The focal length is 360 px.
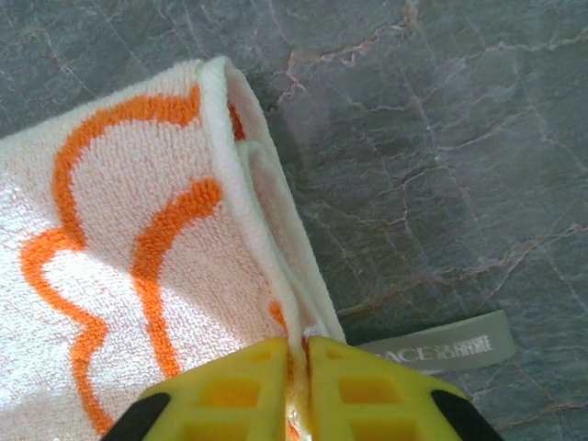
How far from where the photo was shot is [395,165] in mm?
93

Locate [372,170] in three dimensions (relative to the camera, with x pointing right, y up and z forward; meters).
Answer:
(0.020, 0.012, 0.094)

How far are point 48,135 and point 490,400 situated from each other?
14.7 cm

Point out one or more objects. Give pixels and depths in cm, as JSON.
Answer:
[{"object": "towel", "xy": [139, 277], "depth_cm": 10.6}, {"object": "grey woven label", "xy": [441, 343], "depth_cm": 10.3}]

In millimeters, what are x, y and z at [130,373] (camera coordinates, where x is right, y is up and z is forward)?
(-54, -51, 115)

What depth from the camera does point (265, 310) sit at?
0.320 ft

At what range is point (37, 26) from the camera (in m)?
0.103

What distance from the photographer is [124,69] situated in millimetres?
101

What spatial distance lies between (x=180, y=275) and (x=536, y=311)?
3.84 inches

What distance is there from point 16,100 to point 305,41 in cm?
9.3

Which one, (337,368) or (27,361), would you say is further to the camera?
(27,361)

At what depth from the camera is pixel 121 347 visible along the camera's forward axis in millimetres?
114

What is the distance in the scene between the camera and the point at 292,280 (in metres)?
0.092

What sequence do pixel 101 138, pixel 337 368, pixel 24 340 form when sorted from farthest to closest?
pixel 24 340
pixel 101 138
pixel 337 368

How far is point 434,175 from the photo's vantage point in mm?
91

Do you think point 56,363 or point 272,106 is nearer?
point 272,106

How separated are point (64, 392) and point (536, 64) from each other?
0.557ft

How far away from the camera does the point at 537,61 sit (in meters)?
0.080
